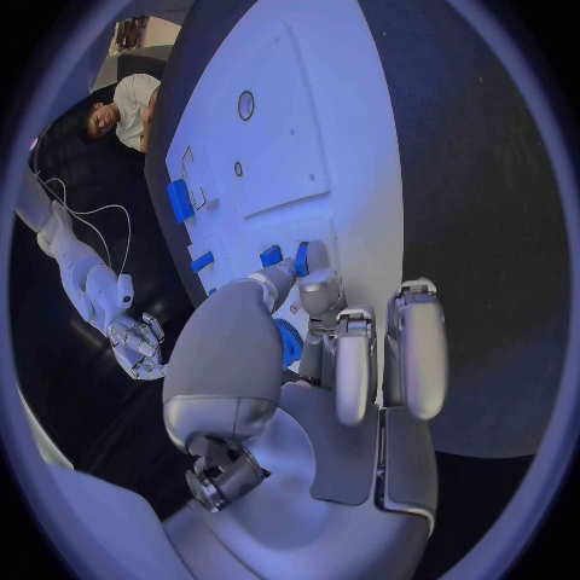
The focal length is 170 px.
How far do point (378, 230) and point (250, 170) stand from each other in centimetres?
12.3

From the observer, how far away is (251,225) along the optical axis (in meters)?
0.179

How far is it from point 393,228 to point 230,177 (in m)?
0.168

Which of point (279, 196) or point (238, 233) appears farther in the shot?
point (238, 233)

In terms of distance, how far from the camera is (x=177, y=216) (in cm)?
24.0

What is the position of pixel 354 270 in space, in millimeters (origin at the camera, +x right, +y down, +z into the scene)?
(52, -14, 132)

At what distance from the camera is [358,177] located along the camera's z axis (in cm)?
9.9

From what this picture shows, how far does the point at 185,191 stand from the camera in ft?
0.762

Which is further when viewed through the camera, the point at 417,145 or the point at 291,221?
the point at 291,221

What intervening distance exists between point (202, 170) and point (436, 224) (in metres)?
0.246

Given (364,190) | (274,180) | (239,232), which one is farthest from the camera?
(239,232)

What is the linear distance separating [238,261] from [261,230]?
7.5 cm

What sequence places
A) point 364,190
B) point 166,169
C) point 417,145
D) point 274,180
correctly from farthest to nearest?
point 166,169, point 274,180, point 364,190, point 417,145

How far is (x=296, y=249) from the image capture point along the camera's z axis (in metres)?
0.146

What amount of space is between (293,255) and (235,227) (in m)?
0.098

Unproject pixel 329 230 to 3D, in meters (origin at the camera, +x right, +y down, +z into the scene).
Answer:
(0.029, -0.038, 0.124)

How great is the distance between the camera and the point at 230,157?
5.85 inches

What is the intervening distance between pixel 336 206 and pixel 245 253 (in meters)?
0.128

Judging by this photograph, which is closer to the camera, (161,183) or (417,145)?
(417,145)

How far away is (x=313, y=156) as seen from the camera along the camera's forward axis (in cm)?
10.5

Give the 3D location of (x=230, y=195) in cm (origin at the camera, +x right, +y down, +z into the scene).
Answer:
(-7.5, -9.3, 17.7)

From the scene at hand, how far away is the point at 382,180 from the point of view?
9.1 centimetres

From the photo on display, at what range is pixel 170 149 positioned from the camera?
0.727ft
